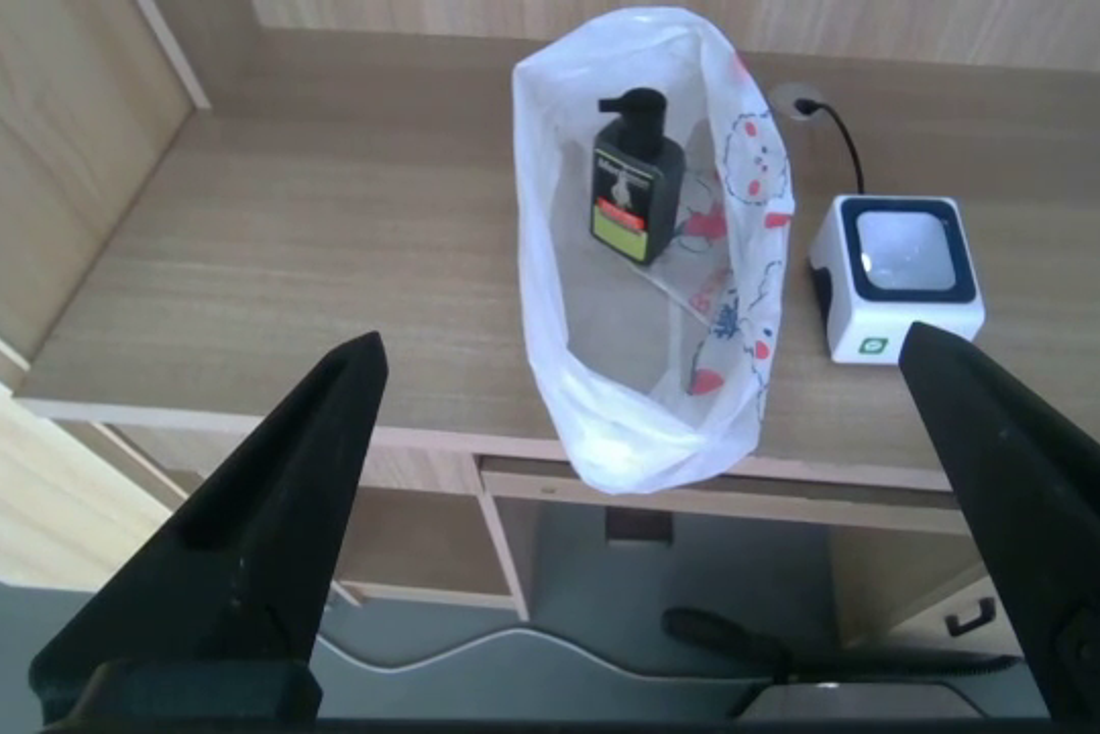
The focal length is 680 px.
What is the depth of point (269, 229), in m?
0.539
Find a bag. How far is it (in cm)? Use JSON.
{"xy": [648, 353], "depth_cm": 47.7}
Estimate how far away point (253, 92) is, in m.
0.635
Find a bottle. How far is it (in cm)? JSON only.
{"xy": [634, 153], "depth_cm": 44.8}
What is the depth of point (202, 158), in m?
0.584
